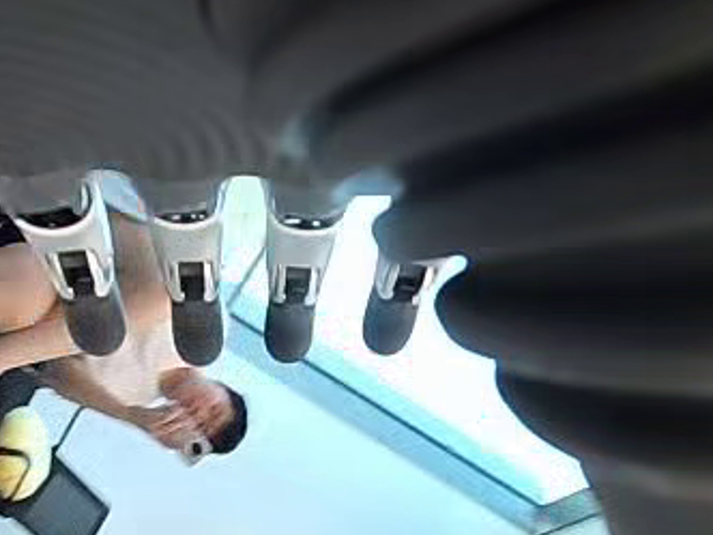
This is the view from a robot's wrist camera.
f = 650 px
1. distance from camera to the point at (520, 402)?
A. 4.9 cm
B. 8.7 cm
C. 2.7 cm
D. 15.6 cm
B
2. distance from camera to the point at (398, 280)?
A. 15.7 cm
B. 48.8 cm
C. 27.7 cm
A
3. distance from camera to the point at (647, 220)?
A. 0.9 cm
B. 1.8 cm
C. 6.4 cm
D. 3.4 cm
C
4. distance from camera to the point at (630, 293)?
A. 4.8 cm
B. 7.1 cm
B
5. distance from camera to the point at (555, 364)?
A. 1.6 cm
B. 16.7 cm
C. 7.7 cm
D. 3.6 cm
C
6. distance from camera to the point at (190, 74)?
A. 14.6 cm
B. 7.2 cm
B
